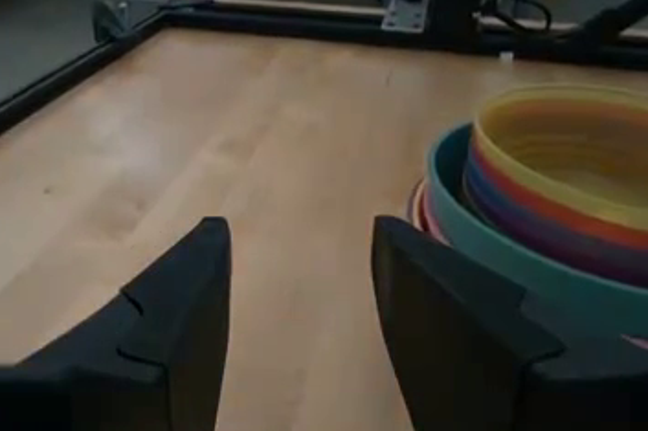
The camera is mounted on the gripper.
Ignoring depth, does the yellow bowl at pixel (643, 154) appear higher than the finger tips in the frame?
Yes.
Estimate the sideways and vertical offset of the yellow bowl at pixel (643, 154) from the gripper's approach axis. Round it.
It's 18 cm right and 5 cm down.
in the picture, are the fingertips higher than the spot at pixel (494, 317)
Yes.
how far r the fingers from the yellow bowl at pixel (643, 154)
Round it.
I estimate 25 cm.
